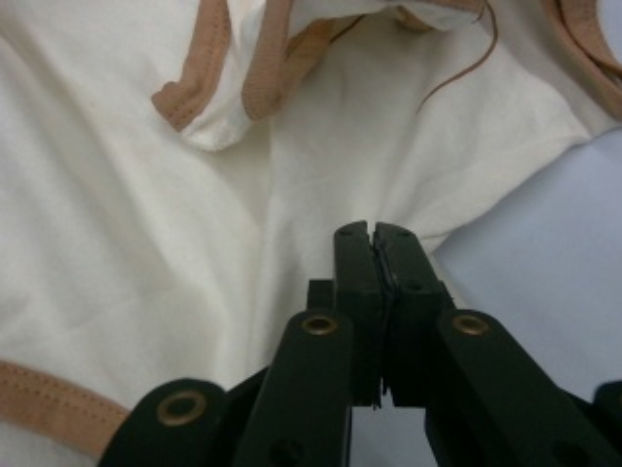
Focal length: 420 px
Question: For this image, is the point at 498,386 less than 0.035 m away from the camera? True or false?
Answer: False.

Question: Depth of the point at 479,347 from the viewer, in m?
Answer: Relative to the camera, the point at 479,347 sits at a depth of 0.064 m.

Question: Depth estimate for the point at 302,409, please. Give it in m.
Answer: Along the camera's viewing axis, the point at 302,409 is 0.055 m out.

Question: distance from the point at 498,386 to the point at 179,395, in m?
Answer: The distance from the point at 498,386 to the point at 179,395 is 0.044 m.

